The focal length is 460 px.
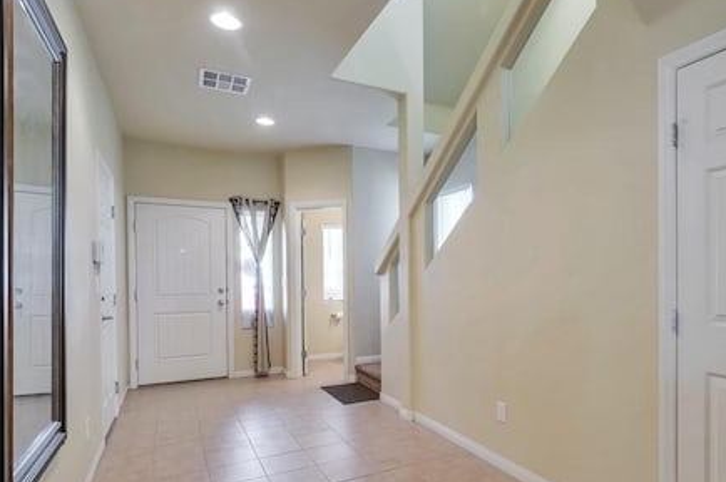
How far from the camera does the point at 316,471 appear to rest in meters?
2.79

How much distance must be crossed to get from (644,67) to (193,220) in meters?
4.92

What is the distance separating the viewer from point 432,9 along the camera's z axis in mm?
4450

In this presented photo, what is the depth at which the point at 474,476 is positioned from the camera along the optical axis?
8.52 feet

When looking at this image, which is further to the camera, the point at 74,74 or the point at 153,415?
the point at 153,415

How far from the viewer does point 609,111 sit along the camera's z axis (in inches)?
80.5

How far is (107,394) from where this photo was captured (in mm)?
3786

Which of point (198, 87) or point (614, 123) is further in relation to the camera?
point (198, 87)

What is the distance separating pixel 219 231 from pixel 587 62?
4.58 m

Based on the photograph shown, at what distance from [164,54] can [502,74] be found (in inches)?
89.8

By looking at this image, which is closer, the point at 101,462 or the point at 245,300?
the point at 101,462

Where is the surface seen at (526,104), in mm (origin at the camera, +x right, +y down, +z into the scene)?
(995, -815, 2766)

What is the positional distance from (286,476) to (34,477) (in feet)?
4.63

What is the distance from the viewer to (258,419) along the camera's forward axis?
3.94 m

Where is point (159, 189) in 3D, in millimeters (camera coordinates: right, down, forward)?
(-2210, -535, 5561)

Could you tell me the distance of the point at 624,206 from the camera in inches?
76.4

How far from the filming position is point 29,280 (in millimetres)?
1793

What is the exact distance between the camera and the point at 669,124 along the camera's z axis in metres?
1.76

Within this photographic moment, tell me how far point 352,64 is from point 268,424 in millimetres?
2933

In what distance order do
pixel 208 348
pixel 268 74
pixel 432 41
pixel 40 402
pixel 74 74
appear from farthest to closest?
pixel 208 348 > pixel 432 41 > pixel 268 74 > pixel 74 74 > pixel 40 402

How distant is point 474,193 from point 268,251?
11.3 ft

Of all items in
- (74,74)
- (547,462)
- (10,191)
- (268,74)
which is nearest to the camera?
(10,191)

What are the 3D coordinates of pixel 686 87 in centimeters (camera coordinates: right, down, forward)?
(127, -60, 172)
